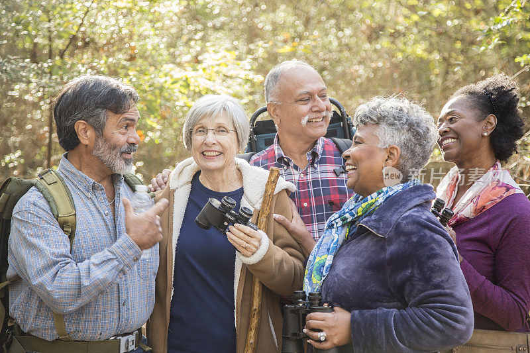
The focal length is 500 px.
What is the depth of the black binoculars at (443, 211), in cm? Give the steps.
Edge pixels: (433, 201), (450, 220)
Physical span ~ 13.3 cm
Span in the image = sqrt((450 - 433)**2 + (220 - 201)**2) = 25 px
Depth = focal length * physical span / span in the image = 500 * 13.3 / 25 = 266.0 cm
